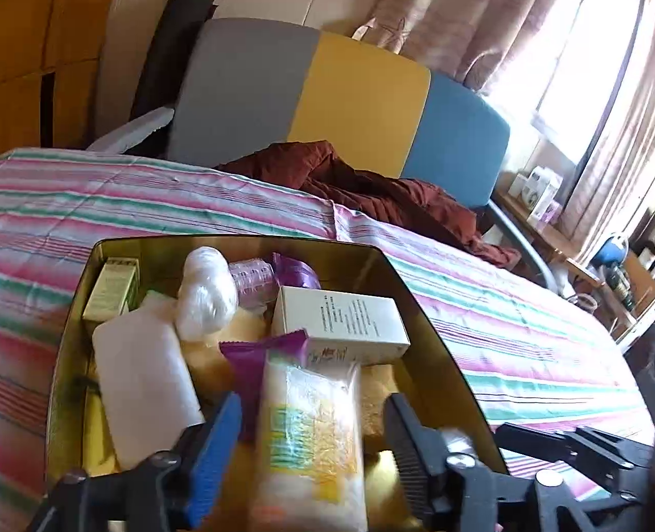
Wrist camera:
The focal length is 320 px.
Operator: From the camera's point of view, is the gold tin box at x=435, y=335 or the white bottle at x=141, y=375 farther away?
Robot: the gold tin box
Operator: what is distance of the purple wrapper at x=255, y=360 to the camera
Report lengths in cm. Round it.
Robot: 17 cm
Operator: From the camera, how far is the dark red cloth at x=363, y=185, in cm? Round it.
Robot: 64 cm
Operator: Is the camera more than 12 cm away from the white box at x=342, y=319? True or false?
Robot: true
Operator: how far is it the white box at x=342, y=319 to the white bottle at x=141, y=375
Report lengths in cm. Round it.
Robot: 14 cm
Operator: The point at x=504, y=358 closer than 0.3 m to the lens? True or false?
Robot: false
